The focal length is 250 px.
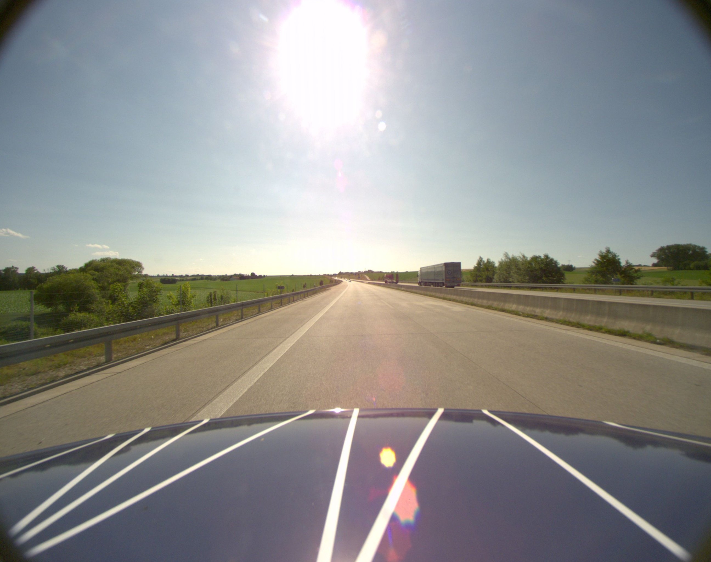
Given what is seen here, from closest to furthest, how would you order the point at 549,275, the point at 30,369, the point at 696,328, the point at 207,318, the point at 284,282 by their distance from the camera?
the point at 30,369
the point at 696,328
the point at 207,318
the point at 549,275
the point at 284,282

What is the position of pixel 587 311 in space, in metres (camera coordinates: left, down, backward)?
(-6.73, 0.82, -7.29)

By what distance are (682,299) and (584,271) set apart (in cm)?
1127

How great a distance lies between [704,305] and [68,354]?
79.0 feet

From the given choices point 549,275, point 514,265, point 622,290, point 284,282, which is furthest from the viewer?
point 284,282

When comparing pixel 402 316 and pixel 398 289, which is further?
pixel 398 289

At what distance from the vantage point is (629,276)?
23.6m

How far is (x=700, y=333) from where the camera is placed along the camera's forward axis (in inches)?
191

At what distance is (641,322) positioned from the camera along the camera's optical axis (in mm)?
5864

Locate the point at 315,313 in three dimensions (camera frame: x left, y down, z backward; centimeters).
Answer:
(216, 156, -1295)

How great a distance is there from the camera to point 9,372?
360 cm

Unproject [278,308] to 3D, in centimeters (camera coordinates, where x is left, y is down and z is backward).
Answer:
(498, 159, -1579)

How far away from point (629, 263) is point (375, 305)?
85.4 feet

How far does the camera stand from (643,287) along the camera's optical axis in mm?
16818

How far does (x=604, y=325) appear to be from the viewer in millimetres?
6731

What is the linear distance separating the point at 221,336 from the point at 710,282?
29.3 meters

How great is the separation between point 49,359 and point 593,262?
36347 millimetres

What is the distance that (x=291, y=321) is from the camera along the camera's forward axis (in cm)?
1071

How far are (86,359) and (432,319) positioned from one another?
33.9 feet

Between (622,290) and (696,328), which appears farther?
(622,290)

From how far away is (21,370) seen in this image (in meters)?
3.72

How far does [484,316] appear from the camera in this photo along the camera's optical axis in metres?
10.4

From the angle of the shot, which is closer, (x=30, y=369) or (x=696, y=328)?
(x=30, y=369)
